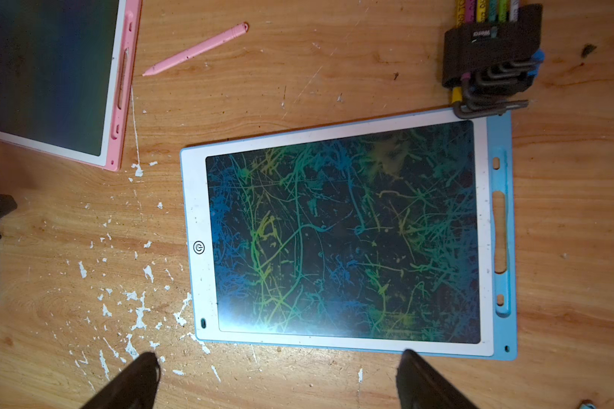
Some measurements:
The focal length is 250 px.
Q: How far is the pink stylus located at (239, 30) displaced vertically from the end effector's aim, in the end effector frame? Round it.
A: A correction of 13cm up.
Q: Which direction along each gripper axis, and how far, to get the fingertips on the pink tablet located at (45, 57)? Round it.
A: 28cm left, 12cm up and 29cm forward, gripper frame.
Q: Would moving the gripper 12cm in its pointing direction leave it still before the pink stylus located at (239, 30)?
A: Yep.
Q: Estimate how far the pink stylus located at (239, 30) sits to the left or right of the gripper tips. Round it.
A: 4cm left, roughly.
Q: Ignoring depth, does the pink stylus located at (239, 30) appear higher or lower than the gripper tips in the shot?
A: The pink stylus located at (239, 30) is higher in the shot.
